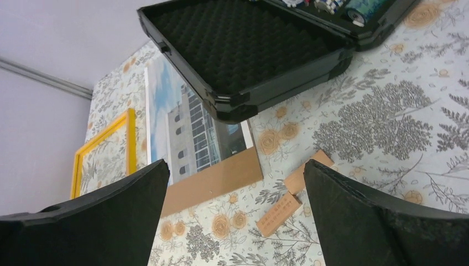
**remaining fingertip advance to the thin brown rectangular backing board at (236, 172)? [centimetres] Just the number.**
14.5

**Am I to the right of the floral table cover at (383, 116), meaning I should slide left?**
no

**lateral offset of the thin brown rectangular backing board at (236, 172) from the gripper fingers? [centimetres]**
right: 0.1

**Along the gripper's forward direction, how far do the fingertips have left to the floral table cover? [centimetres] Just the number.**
14.3

